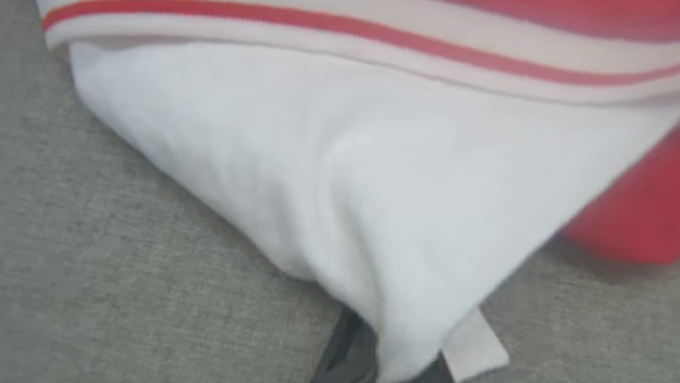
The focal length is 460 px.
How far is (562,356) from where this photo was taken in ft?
0.305

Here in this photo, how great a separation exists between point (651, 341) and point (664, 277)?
0.057 feet

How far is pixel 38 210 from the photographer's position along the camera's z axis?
11.2 centimetres

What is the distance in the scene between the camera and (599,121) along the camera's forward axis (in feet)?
0.307

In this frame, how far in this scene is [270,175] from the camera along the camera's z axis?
87mm

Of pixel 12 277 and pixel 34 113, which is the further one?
pixel 34 113

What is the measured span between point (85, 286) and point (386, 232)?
69 millimetres

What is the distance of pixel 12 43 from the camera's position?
0.141 meters

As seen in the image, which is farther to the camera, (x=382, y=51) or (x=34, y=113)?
(x=34, y=113)

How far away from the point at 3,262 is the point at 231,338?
0.055 metres

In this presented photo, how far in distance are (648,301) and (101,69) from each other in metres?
0.135

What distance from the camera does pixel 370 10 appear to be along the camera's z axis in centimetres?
10.3

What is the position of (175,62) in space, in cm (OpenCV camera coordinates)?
(-3.5, -2.7, 10.4)

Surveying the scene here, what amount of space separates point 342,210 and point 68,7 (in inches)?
3.09

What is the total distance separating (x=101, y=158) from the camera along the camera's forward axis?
0.393ft

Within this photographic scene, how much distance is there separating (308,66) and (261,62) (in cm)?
1.0

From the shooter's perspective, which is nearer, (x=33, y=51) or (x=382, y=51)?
(x=382, y=51)

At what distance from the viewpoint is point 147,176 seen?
0.383ft

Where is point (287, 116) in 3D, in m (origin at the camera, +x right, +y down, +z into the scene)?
(-0.010, -0.014, 0.093)

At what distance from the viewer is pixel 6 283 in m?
0.103

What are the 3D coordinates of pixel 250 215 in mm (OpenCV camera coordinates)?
(-18, 5, 91)
